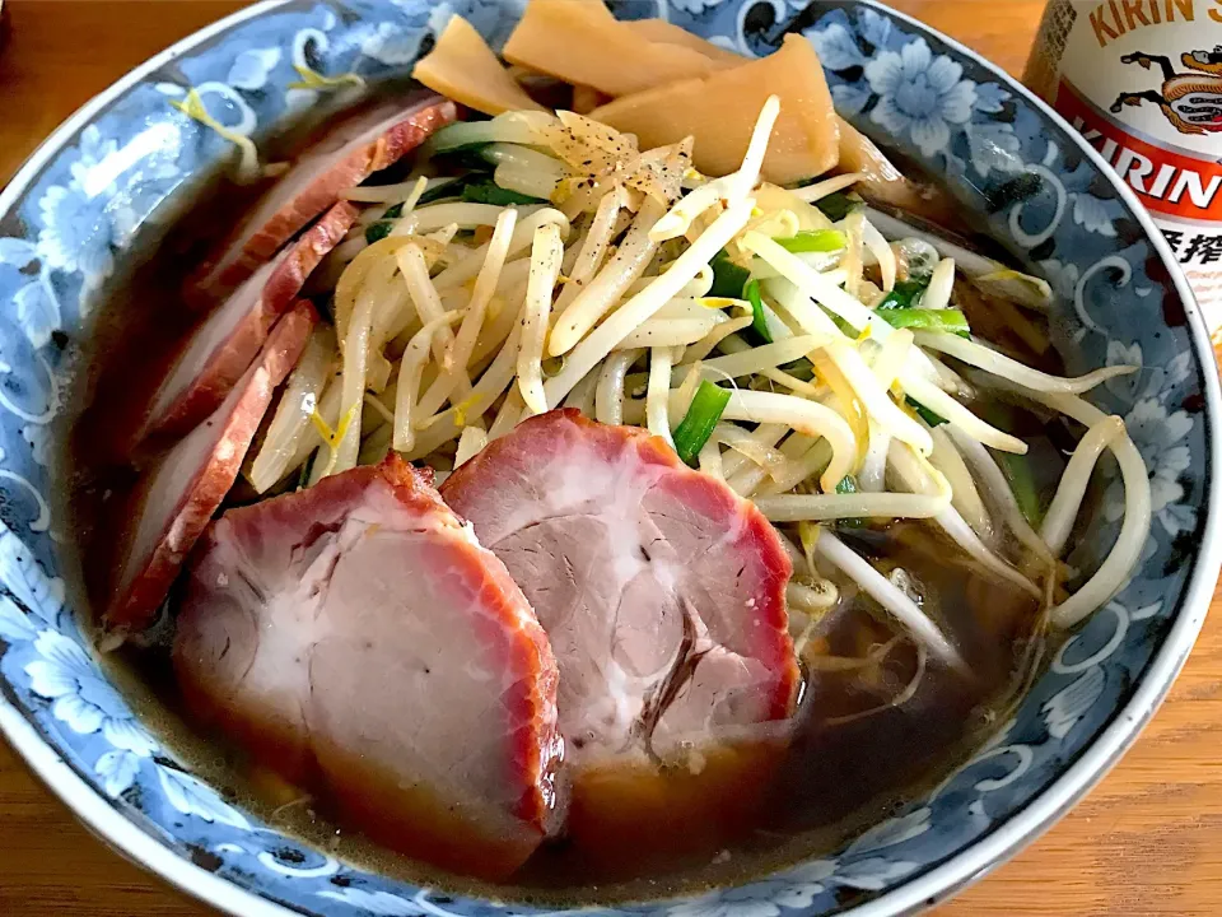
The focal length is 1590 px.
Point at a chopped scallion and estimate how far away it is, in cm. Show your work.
Pixel: (928, 320)
Opposite edges: (878, 315), (970, 329)
Size in the image = √((970 - 878)² + (329 - 315)²) = 93 px
Actual size ≈ 1.7 cm
Distance = focal length · actual size / size in the image = 1590 · 1.7 / 93 = 29.1 cm
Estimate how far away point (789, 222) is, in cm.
27.9
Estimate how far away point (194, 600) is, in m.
0.256
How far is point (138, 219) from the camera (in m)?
0.304
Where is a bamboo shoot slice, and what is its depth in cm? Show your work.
Pixel: (737, 115)
Opposite edges: (592, 115), (834, 115)
Size in the image = 834 - 592 = 242 px
Actual size ≈ 4.5 cm
Distance = focal length · actual size / size in the image = 1590 · 4.5 / 242 = 29.6 cm
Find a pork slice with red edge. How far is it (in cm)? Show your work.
Pixel: (644, 628)
Opposite edges: (564, 410), (717, 842)
Size in the image = √((717 - 564)² + (842 - 410)²) = 458 px
Actual size ≈ 7.2 cm
Distance = focal length · actual size / size in the image = 1590 · 7.2 / 458 = 25.0 cm
